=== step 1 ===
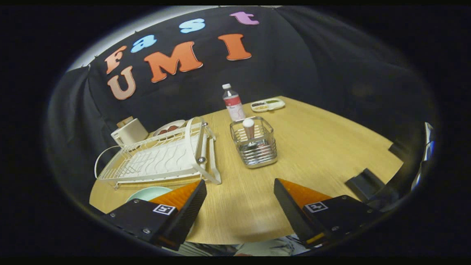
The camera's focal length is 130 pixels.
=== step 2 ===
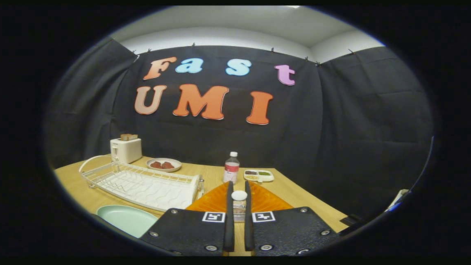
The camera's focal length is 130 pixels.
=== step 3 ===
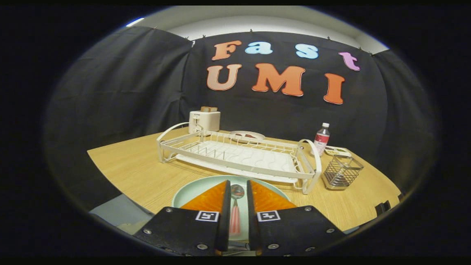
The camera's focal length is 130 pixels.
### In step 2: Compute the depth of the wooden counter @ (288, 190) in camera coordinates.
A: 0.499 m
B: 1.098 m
A

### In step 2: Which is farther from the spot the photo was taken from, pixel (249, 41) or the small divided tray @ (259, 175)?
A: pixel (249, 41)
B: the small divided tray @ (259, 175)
A

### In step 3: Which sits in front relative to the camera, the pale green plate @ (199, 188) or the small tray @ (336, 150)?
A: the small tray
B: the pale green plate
B

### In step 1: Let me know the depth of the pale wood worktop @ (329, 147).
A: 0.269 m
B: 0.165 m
A

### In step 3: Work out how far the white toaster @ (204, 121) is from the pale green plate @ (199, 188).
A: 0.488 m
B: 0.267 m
A

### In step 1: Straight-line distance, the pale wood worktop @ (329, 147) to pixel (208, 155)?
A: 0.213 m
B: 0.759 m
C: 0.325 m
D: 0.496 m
C

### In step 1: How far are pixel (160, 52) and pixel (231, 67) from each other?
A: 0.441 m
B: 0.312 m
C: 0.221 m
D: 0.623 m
A

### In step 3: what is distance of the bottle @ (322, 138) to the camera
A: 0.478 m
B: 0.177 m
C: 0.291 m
A

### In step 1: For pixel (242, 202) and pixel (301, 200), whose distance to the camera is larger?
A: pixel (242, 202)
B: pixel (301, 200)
A

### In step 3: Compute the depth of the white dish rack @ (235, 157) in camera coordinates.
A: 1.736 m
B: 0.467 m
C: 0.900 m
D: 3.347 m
B

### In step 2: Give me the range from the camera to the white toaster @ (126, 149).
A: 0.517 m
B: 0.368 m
A

